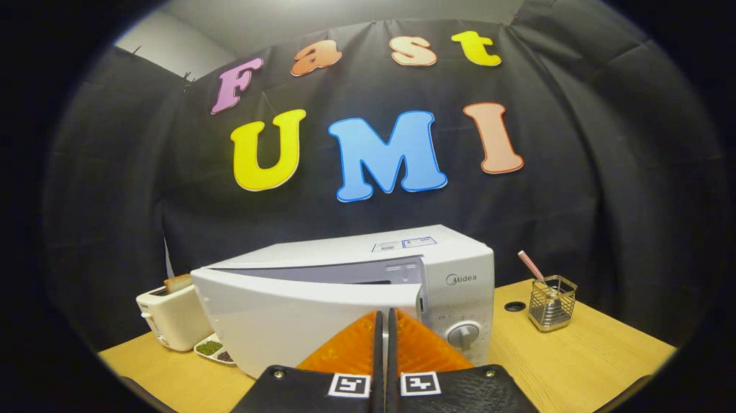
The tabletop near [514, 306] sits 0.44 meters from the camera.
From where the picture was taken, the point at [343, 312] is about 0.15 meters away.
When the point at [474, 250] and the point at [477, 210] are compared by camera distance, the farther is the point at [477, 210].
Measured from the camera, the white microwave near [449, 268] is 0.22 meters away.
The distance between the camera and the point at [288, 372] comes out to 0.06 meters.
The camera sees the point at [414, 336] at a depth of 0.10 meters.
Between the point at [319, 365] and the point at [458, 309], the lens is nearest to the point at [319, 365].
